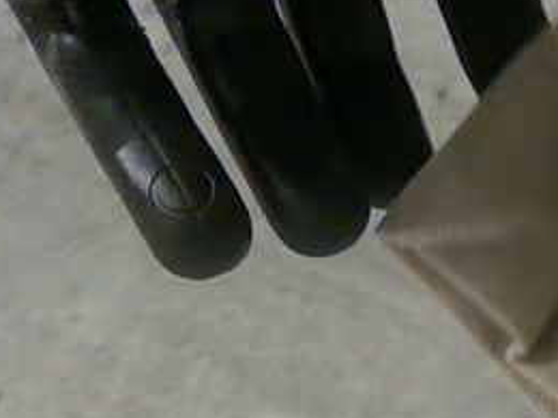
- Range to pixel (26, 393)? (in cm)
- ~50.2 cm
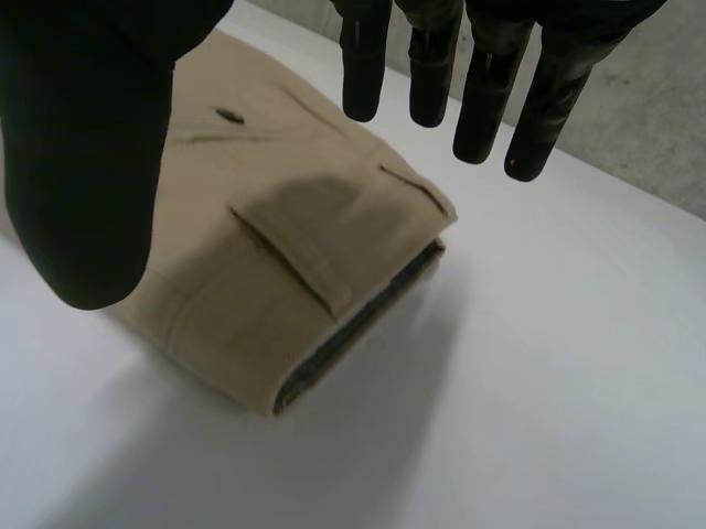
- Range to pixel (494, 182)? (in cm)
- ~51.8 cm
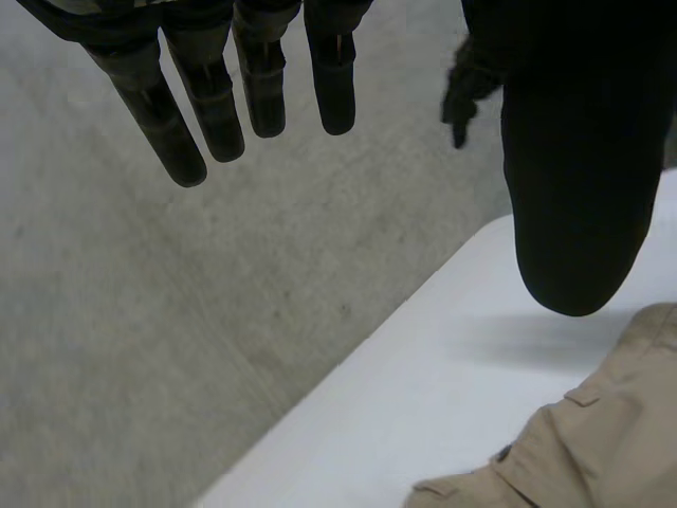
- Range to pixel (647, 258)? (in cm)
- ~48.4 cm
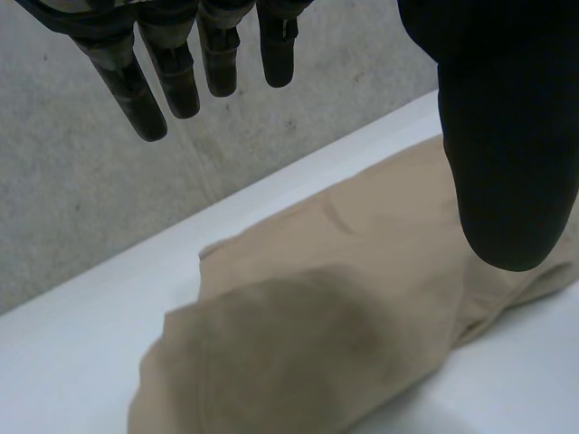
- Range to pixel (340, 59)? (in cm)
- ~77.0 cm
